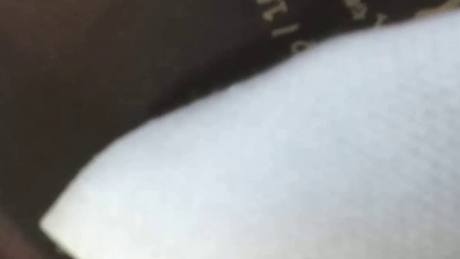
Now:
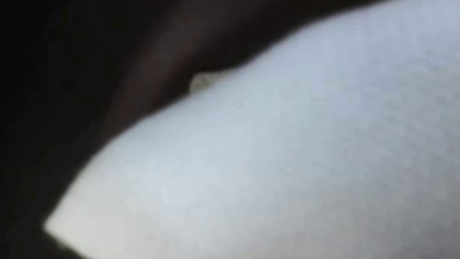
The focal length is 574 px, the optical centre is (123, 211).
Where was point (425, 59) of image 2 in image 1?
moved
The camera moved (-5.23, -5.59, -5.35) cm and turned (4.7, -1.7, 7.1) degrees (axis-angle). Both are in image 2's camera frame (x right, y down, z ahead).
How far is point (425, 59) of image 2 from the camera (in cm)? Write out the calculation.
Same point in image 1: it moved, so can't triangulate
Depth by eye ≈ 10.9 cm
